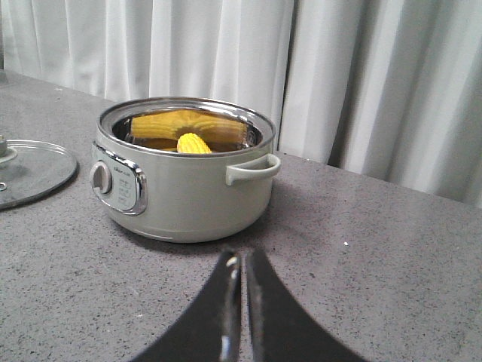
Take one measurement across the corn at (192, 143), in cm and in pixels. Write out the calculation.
Physical size ≈ 4.1 cm
Endpoints: (177, 143), (205, 143)
Apparent size = 205 - 177 = 28 px
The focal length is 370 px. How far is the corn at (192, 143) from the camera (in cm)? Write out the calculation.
Depth = focal length × physical size / apparent size = 370 × 4.1 / 28 = 54.2 cm
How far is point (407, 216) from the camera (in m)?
0.596
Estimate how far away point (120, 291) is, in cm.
39.6
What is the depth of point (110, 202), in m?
0.450
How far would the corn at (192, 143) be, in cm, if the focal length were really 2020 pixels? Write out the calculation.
Depth = focal length × physical size / apparent size = 2020 × 4.1 / 28 = 295.8 cm
